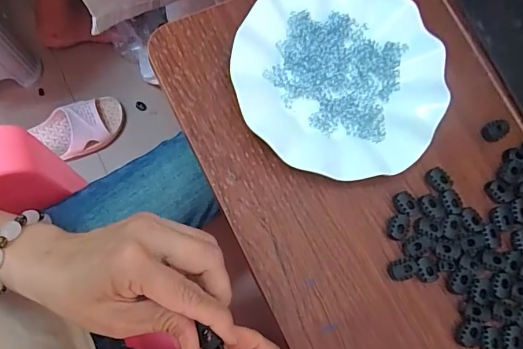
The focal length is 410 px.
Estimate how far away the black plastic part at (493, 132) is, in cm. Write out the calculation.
Opposite edges: (480, 130), (509, 130)
Actual span ≈ 2.7 cm
Span in pixels = 509 - 480 = 29 px
Distance = focal length · actual span / span in pixels = 410 · 2.7 / 29 = 38.2 cm
